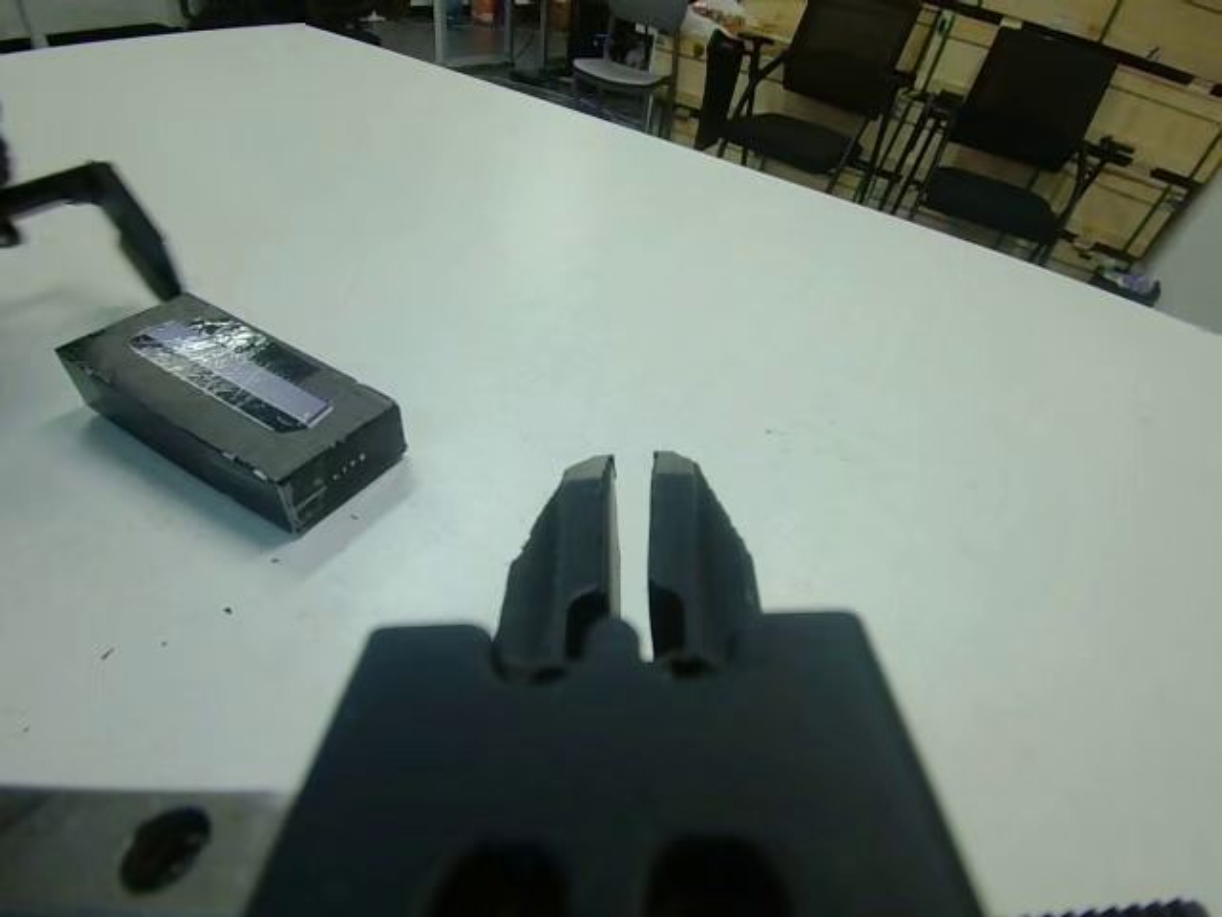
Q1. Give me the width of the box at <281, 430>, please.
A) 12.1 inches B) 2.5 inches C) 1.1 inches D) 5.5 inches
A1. B) 2.5 inches

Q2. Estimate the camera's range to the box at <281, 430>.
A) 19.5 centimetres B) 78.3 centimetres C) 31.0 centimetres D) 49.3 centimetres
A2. A) 19.5 centimetres

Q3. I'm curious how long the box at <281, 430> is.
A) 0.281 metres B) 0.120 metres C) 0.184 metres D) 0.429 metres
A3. B) 0.120 metres

